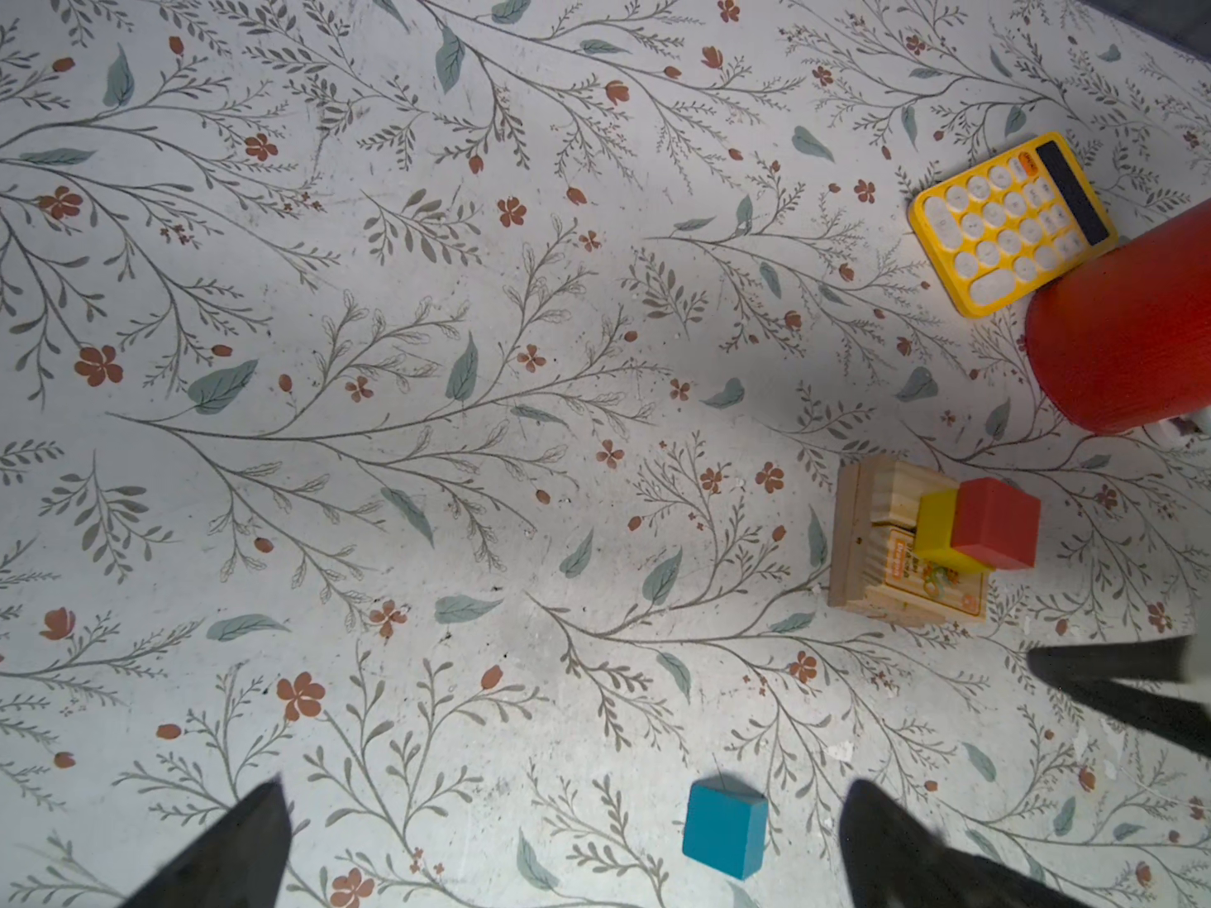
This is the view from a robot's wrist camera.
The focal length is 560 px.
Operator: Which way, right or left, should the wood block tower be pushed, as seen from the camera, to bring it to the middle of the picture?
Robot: left
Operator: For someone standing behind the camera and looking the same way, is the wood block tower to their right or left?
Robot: right
